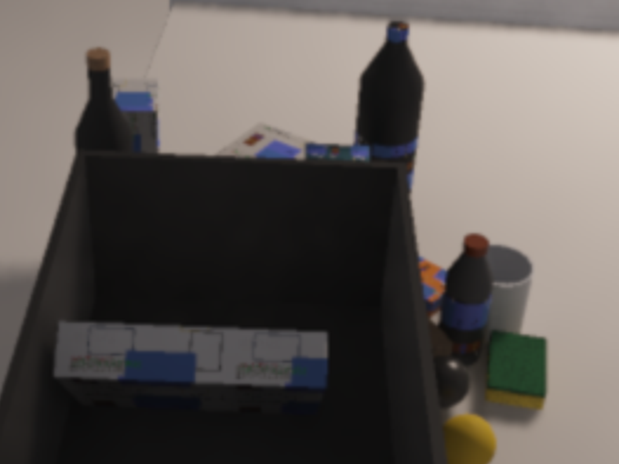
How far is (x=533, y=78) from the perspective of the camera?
6.624 feet

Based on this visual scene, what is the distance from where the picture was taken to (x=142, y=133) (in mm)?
1543

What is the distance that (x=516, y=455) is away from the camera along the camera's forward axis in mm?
1275

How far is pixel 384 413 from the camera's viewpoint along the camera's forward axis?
1.313 m

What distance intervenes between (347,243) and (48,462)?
463 mm

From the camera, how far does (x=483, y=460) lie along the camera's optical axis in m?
1.216

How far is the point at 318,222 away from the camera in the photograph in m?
1.392

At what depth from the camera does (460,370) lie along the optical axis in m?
1.301

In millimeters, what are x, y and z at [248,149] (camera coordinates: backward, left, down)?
(-1718, 95, -127)

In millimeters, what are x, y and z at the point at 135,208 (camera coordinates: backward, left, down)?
(-1378, 217, -29)

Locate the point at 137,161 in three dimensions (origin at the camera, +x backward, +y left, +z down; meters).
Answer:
(-1.338, 0.208, -0.085)

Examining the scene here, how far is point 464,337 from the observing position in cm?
136.2

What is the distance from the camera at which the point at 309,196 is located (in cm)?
136.9

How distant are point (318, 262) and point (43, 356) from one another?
421mm
